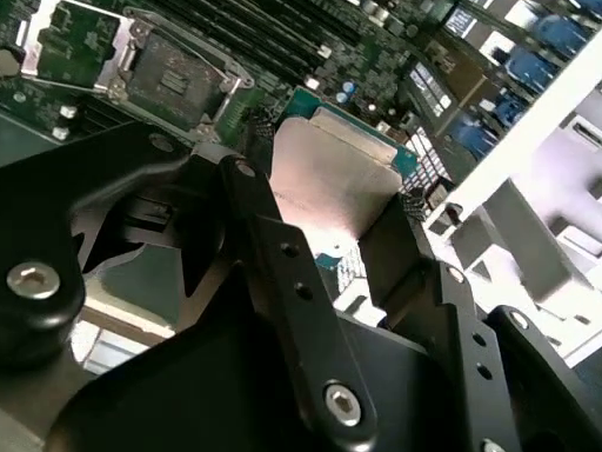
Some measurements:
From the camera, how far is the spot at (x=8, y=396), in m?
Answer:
approximately 0.058 metres
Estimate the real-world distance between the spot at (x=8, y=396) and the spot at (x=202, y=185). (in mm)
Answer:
approximately 61 millimetres
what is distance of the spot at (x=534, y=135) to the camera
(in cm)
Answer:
approximately 21.0 centimetres
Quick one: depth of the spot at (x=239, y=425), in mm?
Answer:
approximately 62 millimetres
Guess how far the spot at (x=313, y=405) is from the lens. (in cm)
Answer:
approximately 6.1 centimetres
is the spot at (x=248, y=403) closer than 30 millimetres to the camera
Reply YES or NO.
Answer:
NO
